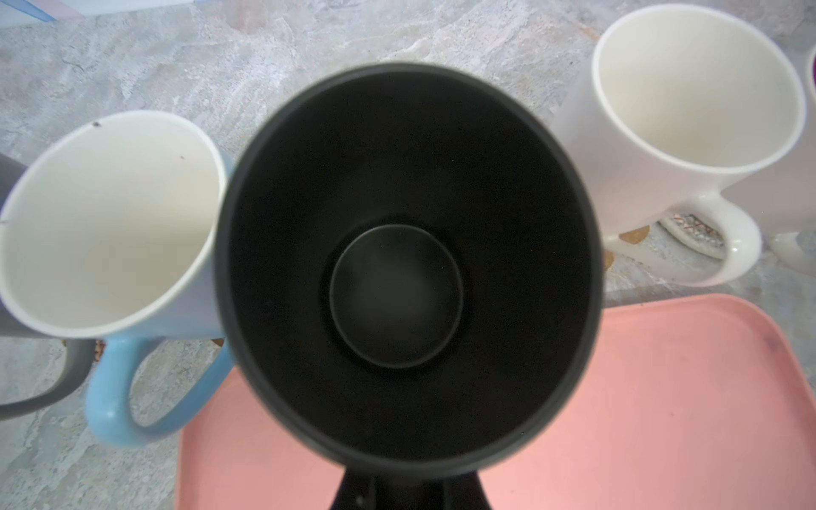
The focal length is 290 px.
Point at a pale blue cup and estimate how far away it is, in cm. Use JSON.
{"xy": [109, 215], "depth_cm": 12.9}
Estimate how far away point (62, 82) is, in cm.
27.7
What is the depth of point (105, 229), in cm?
12.9
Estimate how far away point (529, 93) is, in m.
0.253
